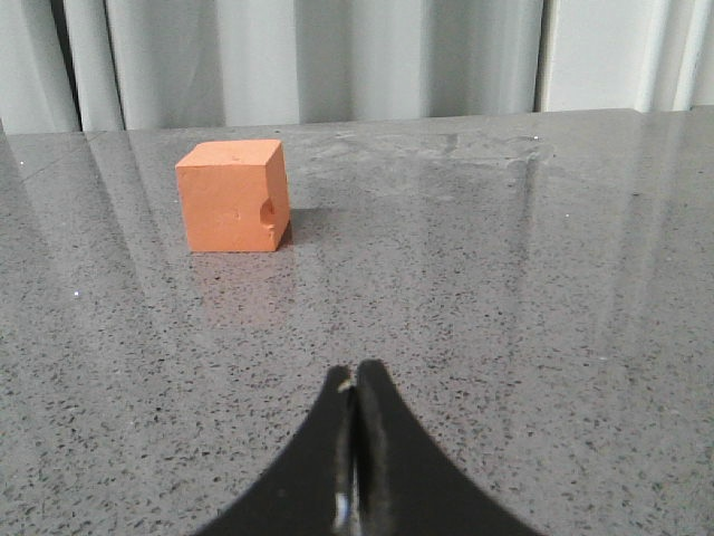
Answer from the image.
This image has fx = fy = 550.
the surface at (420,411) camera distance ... 0.230 m
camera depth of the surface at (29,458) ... 0.216 m
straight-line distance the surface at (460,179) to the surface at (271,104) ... 0.322 m
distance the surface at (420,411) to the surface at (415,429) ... 0.150 m
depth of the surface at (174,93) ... 0.706 m
